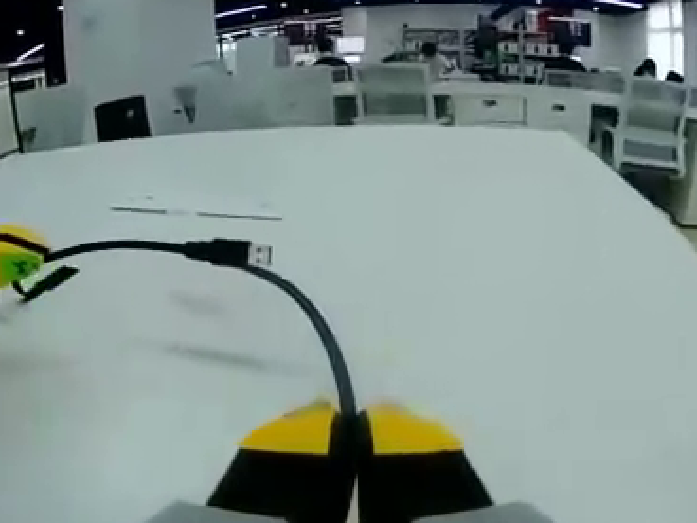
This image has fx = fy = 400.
[INFO] farther item, the spot at pixel (629,423) vs the spot at pixel (400,245): the spot at pixel (400,245)
[INFO] depth reading for the spot at pixel (635,427): 0.157 metres
[INFO] closest between the spot at pixel (65,141) and the spot at pixel (14,205): the spot at pixel (14,205)
[INFO] depth order the spot at pixel (574,4) vs the spot at pixel (493,256) - farther: the spot at pixel (574,4)
[INFO] Distance (the spot at pixel (65,141), the spot at pixel (493,256)): 1.769 metres
[INFO] the spot at pixel (635,427) / the spot at pixel (629,423) distance: 0.004 metres
[INFO] d(the spot at pixel (14,205), the spot at pixel (574,4)): 6.848 metres
